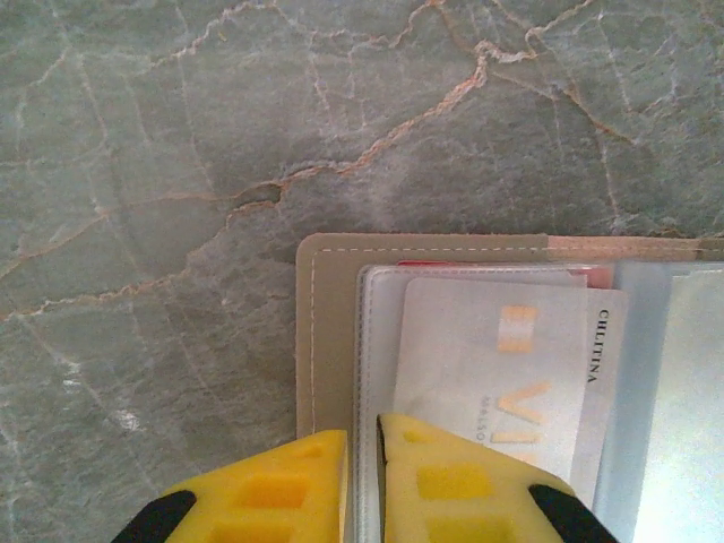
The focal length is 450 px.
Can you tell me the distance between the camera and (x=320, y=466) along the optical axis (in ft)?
0.23

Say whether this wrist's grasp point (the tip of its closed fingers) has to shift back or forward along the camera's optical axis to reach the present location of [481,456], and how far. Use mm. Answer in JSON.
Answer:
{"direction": "back", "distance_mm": 22}

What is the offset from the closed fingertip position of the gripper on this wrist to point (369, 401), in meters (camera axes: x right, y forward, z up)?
(0.002, 0.011, 0.004)

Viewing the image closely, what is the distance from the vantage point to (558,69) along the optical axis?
10.2cm

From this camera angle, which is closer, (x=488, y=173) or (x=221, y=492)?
(x=221, y=492)

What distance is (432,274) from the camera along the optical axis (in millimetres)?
102

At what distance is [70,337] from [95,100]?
0.05m

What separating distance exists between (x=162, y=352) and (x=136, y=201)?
3.3 centimetres

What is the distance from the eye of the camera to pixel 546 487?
0.06m

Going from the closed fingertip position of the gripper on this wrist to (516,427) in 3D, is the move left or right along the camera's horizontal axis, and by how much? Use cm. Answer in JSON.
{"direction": "right", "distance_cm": 3.6}

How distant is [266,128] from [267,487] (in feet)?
0.23

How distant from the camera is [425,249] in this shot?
104 mm

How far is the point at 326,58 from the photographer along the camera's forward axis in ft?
0.31

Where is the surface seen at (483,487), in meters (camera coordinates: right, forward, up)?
(0.020, 0.068, -0.033)

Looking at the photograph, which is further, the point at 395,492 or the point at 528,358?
the point at 528,358

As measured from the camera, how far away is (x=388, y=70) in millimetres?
96

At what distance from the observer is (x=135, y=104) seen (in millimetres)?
89

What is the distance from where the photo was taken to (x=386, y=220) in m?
0.10

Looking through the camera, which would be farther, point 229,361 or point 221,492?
point 229,361

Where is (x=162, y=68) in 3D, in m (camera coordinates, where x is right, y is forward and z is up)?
(-0.039, 0.089, 0.041)

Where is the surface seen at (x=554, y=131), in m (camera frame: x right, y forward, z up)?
(0.047, 0.104, 0.033)

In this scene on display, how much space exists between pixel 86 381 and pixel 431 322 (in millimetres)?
78

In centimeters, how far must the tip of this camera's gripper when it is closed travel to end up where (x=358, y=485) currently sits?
2.3

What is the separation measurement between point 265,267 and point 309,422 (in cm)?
3.9

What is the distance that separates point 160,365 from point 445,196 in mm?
75
